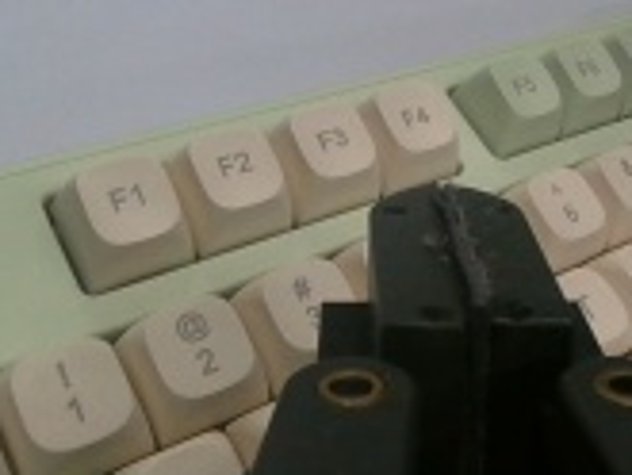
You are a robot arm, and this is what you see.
camera to the spot at pixel (170, 285) distance pls
No need to be exact. Answer in a sentence. -> From the viewpoint of this photo, the spot at pixel (170, 285) is 13 cm away.
Depth ordering question: the spot at pixel (522, 193) in front of the spot at pixel (507, 457) relative to the camera? Answer yes or no. -> No.
Please report the distance between the lens and the spot at pixel (70, 407). No need to be exact. Answer in a sentence. -> From the look of it, the spot at pixel (70, 407) is 11 cm from the camera.
please estimate depth for the spot at pixel (526, 358)
No need to be exact. Answer in a sentence. -> From the lens, the spot at pixel (526, 358) is about 8 cm away.
Could you estimate how far the spot at pixel (147, 128) is from the camera? No need to be exact. Answer in a sentence. -> Relative to the camera, the spot at pixel (147, 128) sits at a depth of 19 cm.
i need the depth for the spot at pixel (47, 365)
No need to be exact. Answer in a sentence. -> From the look of it, the spot at pixel (47, 365) is 11 cm from the camera.
Estimate the real-world distance between the spot at pixel (170, 285) and the spot at pixel (70, 407). No need to be exact. Answer in a sentence. -> The 3D distance between the spot at pixel (170, 285) and the spot at pixel (70, 407) comes to 3 cm.
